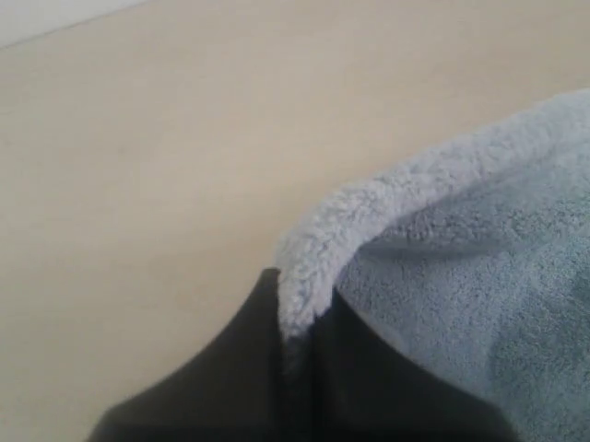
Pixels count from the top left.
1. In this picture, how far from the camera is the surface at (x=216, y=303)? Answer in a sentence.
Looking through the camera, the surface at (x=216, y=303) is about 11.0 in away.
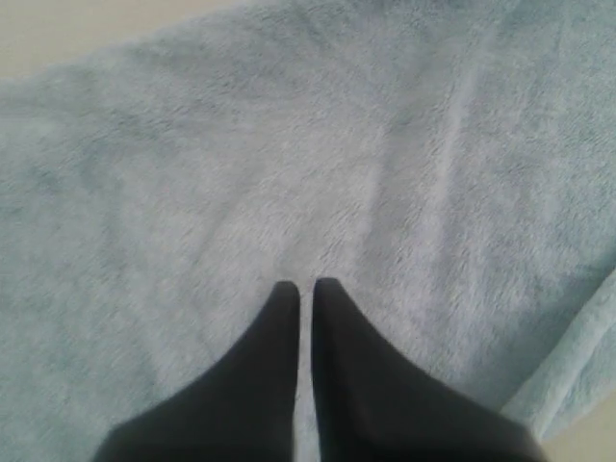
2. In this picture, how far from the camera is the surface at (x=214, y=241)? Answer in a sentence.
Looking through the camera, the surface at (x=214, y=241) is about 8.9 in away.
